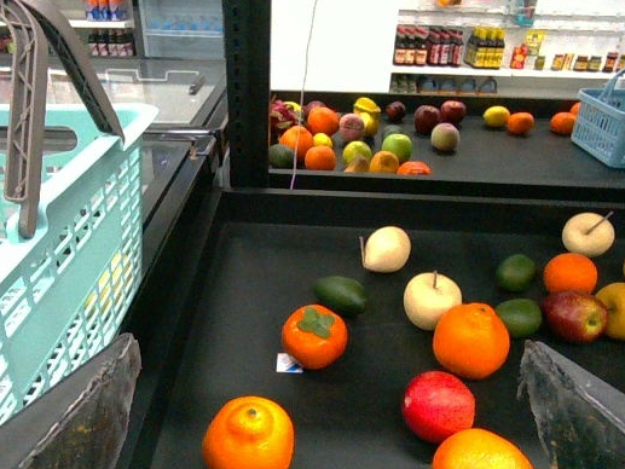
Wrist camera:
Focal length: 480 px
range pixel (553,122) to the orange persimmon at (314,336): 138 cm.
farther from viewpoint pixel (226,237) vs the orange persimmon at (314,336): Pixel (226,237).
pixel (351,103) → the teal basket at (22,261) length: 159 cm.
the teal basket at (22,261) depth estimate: 23 cm.
